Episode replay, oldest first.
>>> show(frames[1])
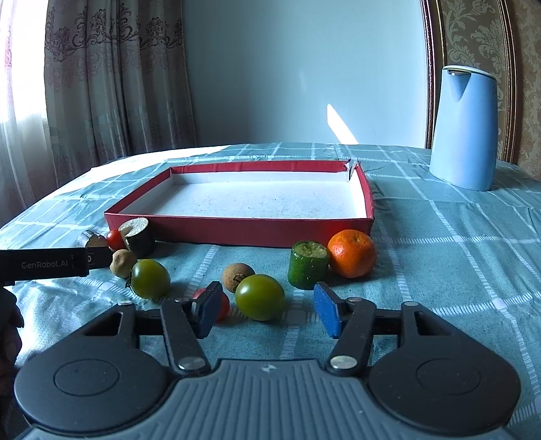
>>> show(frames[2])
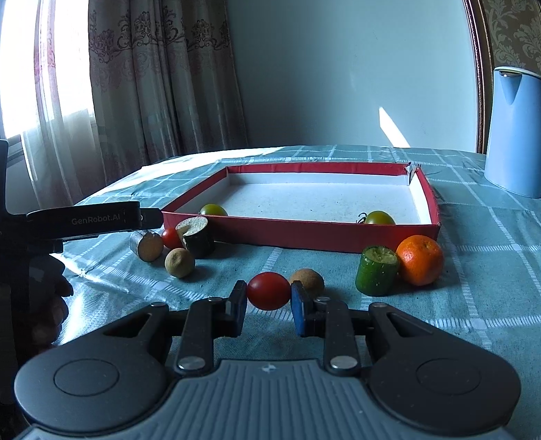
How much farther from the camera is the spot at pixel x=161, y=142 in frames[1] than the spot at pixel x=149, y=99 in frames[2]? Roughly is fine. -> 0.34 meters
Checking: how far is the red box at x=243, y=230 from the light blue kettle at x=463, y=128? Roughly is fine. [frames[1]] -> 0.41 meters
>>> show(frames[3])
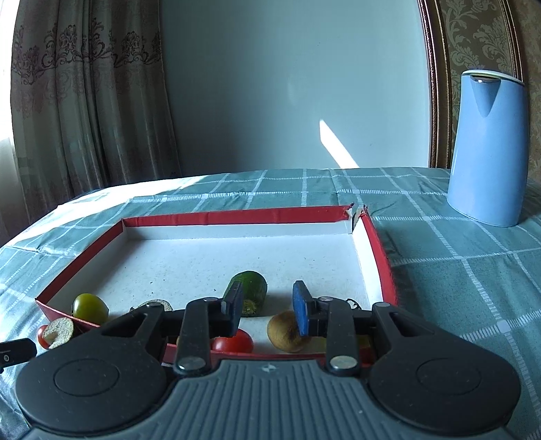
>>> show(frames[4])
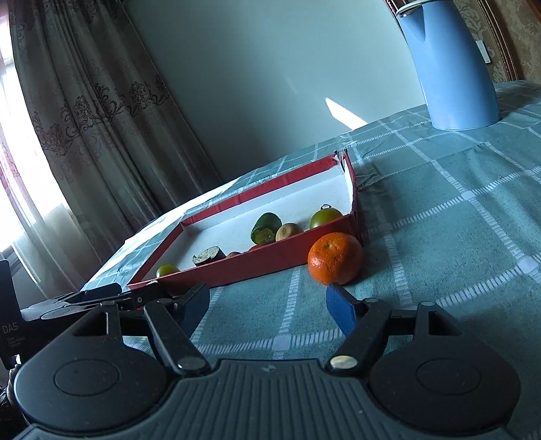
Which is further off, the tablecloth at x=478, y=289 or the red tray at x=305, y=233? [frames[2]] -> the red tray
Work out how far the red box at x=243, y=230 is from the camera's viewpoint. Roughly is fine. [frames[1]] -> 0.24 meters
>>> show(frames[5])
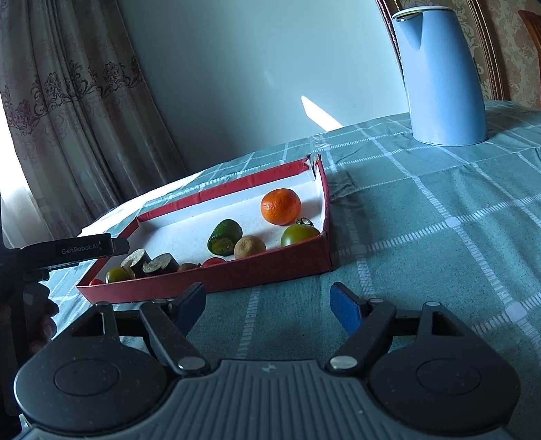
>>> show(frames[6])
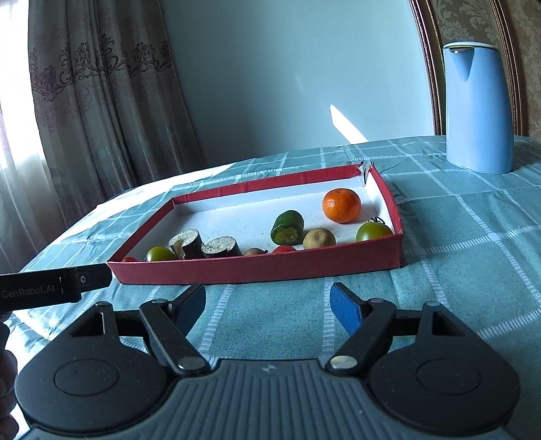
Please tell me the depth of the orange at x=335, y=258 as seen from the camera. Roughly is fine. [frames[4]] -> 0.18 meters
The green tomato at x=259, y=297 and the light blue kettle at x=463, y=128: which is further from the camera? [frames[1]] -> the light blue kettle
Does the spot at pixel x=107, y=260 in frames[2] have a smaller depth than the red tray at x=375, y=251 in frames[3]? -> no
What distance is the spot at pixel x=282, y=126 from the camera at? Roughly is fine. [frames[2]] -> 1.27 meters
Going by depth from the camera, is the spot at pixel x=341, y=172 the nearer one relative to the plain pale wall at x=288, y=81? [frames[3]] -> yes
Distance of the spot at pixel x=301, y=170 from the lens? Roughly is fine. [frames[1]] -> 0.40 meters
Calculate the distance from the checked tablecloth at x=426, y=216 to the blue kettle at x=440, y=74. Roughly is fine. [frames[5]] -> 0.24 meters
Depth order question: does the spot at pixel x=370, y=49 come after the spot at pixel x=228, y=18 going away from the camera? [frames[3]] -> no
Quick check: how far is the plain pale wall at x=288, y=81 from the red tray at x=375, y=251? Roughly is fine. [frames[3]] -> 0.93 meters
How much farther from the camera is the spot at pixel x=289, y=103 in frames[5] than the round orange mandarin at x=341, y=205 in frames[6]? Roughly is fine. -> 0.75 meters
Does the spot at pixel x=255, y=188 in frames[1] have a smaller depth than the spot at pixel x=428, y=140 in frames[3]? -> yes
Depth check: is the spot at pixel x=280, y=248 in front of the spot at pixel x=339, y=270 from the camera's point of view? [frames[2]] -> no
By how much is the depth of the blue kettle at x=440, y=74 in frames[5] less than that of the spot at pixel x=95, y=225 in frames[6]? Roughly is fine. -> 0.23 meters
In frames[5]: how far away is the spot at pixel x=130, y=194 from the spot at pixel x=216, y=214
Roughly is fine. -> 0.91 meters
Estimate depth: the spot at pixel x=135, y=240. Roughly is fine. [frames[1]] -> 0.23 meters
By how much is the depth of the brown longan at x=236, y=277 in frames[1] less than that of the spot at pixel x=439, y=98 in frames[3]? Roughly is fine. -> 0.47 meters
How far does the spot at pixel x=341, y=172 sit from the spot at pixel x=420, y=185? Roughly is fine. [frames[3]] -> 0.17 meters
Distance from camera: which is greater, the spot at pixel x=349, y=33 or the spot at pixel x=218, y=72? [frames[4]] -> the spot at pixel x=218, y=72
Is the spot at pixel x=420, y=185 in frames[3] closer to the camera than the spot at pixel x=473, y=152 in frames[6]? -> no
